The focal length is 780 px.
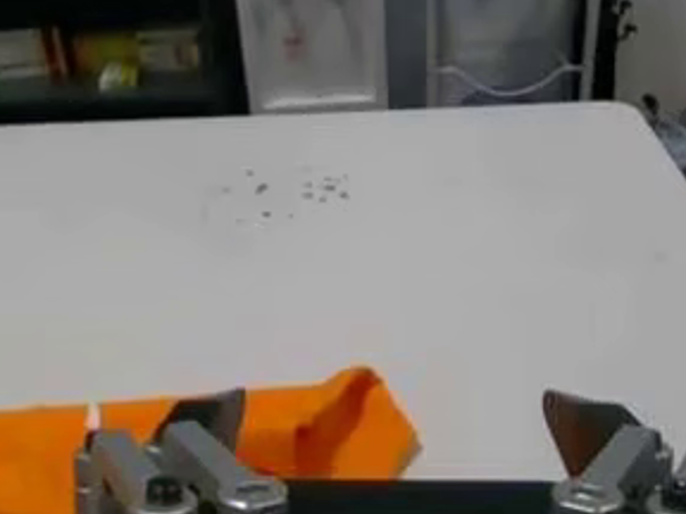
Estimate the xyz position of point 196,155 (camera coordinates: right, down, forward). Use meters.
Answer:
(-0.131, -0.091, 0.696)

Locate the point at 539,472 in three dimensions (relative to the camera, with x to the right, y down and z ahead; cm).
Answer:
(9.5, 10.4, 37.9)

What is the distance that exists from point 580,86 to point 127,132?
4.057ft

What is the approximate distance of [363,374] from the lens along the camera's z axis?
1.332 ft

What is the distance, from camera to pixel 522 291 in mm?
498

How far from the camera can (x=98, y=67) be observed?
1.896 m

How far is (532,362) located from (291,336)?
143 mm

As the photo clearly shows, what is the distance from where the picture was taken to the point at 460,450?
0.394 metres

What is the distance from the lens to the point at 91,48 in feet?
6.202

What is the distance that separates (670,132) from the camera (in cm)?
197.7

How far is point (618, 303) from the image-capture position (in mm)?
482

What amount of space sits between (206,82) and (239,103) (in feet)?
0.326

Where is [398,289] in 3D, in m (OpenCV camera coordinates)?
(0.037, 0.021, 0.510)

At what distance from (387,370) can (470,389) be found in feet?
0.160

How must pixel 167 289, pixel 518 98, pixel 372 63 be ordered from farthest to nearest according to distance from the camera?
pixel 518 98
pixel 372 63
pixel 167 289

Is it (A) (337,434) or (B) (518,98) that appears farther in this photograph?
(B) (518,98)

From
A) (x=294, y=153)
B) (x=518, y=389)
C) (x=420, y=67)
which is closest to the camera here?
(x=518, y=389)

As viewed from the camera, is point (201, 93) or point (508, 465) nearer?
point (508, 465)

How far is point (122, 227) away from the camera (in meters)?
0.603

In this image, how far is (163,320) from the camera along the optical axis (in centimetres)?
50.1

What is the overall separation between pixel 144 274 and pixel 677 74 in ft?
6.023

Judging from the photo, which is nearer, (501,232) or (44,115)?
(501,232)

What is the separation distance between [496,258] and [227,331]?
18.7 cm
